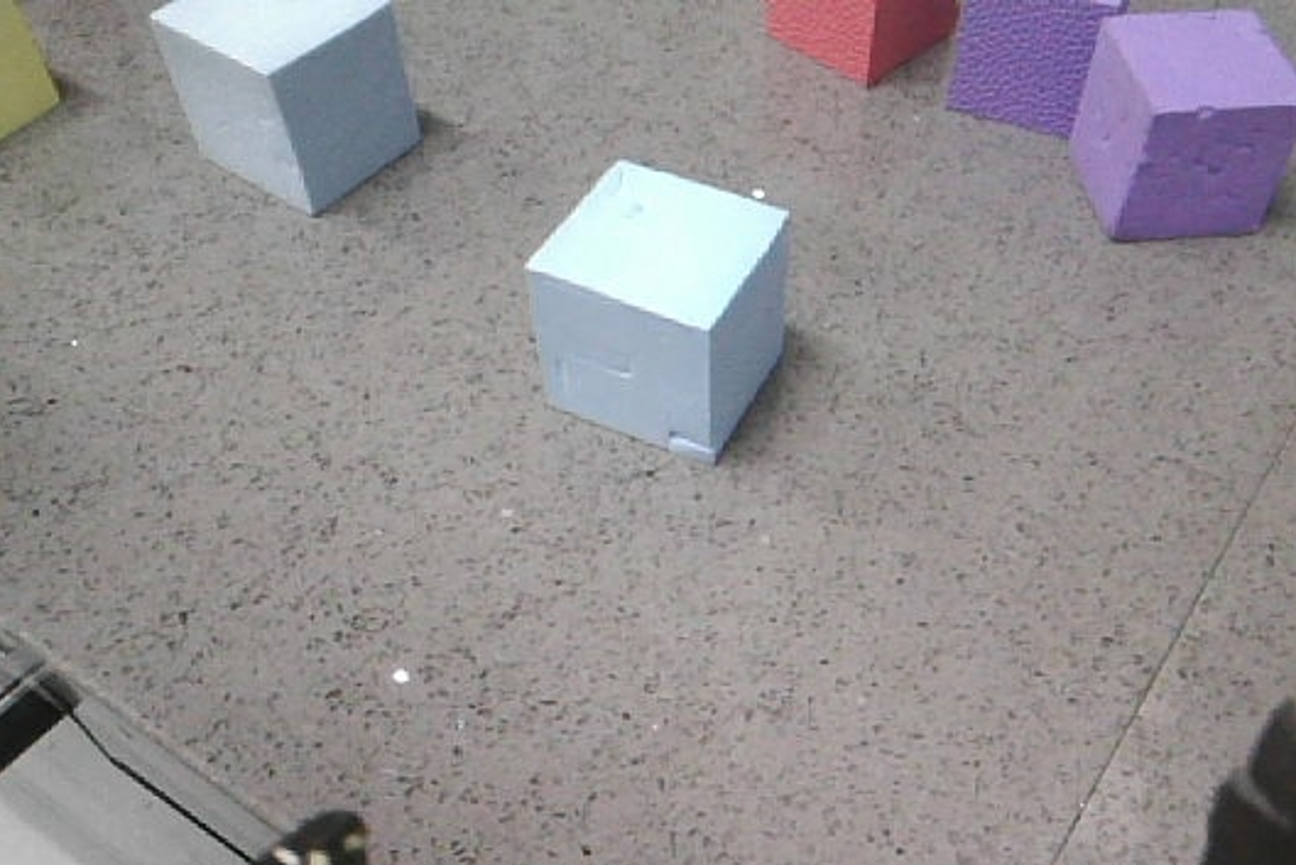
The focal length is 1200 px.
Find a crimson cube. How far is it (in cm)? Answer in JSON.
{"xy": [883, 42], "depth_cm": 51.0}
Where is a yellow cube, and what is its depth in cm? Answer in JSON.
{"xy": [28, 91], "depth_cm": 47.7}
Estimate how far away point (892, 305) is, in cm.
44.0
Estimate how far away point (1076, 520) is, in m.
0.384
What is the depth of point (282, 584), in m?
0.357
